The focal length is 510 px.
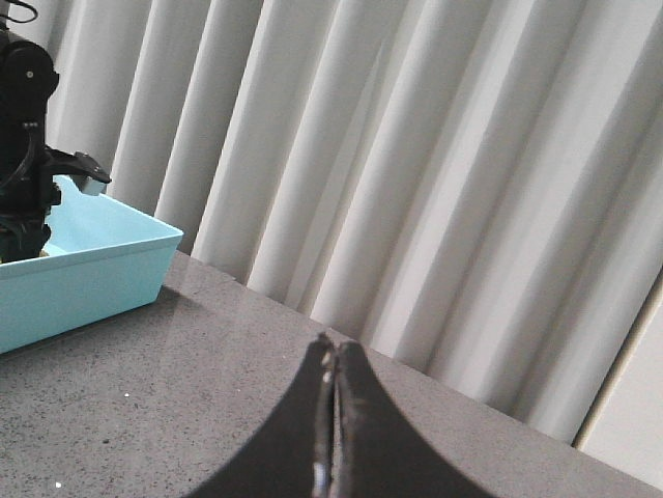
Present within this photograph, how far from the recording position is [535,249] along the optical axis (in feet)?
2.258

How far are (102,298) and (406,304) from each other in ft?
1.355

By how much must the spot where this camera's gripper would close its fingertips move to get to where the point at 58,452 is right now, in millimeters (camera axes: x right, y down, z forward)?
(-214, 134, 277)

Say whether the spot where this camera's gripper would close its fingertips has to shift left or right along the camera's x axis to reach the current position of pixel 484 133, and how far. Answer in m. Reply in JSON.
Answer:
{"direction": "right", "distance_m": 0.198}

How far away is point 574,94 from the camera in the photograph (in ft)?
2.170

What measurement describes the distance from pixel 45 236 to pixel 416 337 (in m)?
0.510

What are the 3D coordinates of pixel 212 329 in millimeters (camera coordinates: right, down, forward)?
(-160, 120, 666)

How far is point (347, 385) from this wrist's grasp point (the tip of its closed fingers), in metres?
0.028

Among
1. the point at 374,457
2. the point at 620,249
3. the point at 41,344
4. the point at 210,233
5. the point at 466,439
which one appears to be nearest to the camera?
the point at 374,457

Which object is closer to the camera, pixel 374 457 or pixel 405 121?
pixel 374 457

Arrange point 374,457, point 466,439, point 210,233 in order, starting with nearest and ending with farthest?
point 374,457, point 466,439, point 210,233

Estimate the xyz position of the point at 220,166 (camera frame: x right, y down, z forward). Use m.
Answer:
(-0.191, -0.118, 0.841)

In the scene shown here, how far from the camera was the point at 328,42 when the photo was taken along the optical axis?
752 millimetres

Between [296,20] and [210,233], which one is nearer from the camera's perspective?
[296,20]

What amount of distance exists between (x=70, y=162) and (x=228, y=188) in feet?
0.997

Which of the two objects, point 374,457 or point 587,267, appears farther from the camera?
point 587,267

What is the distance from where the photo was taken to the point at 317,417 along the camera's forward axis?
0.265 feet

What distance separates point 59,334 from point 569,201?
0.624 meters

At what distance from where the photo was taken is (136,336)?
0.587 m

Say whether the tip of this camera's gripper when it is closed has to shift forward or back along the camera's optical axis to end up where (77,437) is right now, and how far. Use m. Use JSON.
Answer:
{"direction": "forward", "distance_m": 0.298}

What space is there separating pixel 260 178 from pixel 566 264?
49.0 centimetres

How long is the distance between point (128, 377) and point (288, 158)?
462 mm

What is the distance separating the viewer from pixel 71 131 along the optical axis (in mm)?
938

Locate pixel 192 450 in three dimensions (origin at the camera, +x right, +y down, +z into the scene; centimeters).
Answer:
(-12.5, 18.5, 44.5)

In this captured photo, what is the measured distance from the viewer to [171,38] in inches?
34.26

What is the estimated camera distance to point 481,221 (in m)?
0.727

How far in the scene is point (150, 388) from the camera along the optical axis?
50.7 centimetres
